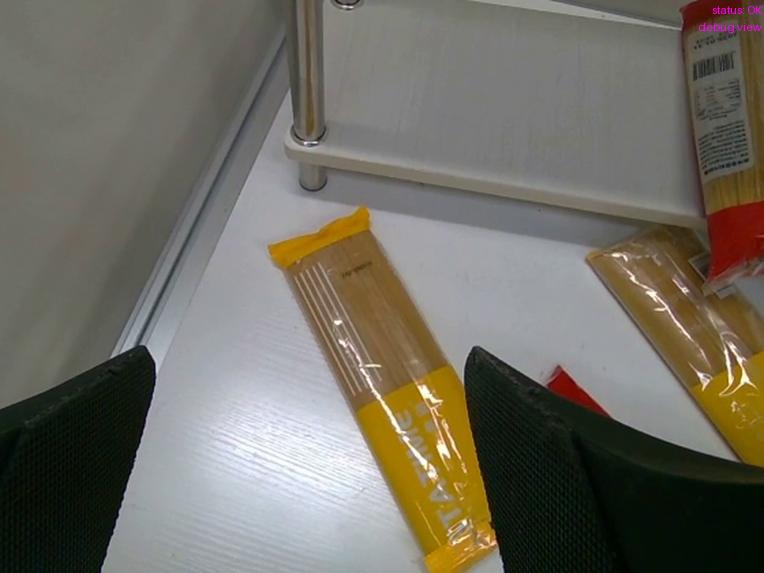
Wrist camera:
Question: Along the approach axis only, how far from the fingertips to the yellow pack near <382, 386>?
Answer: 11.6 centimeters.

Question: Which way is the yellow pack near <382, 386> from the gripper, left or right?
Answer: Right.

